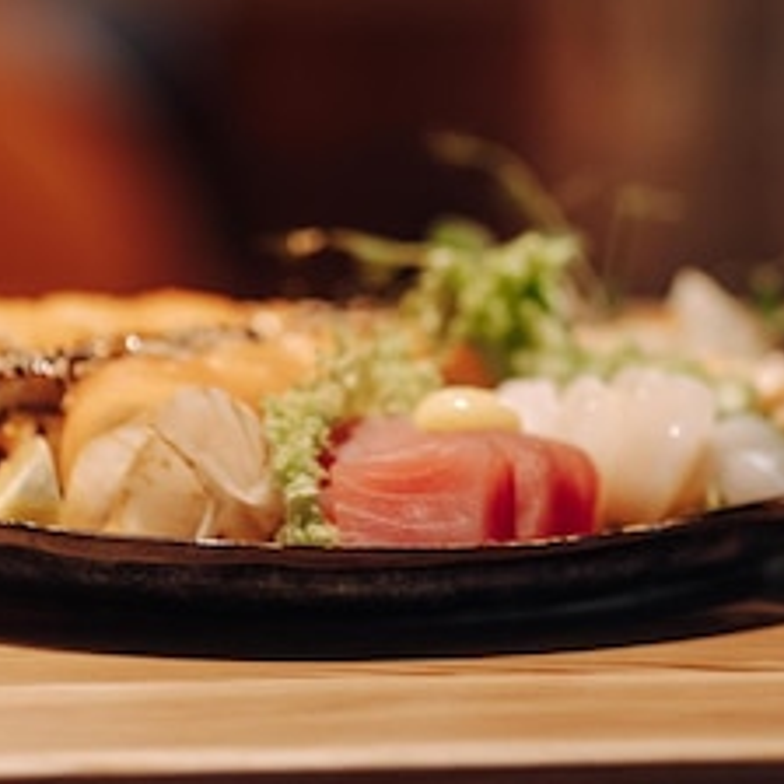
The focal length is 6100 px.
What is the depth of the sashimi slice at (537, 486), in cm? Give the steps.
Endpoints: (488, 433), (595, 530)
True size ~ 3.2 cm
Apparent size = sqrt((595 - 488)**2 + (530 - 433)**2) = 144 px
Distance from the camera = focal length * true size / apparent size = 6100 * 3.2 / 144 = 135.6 cm
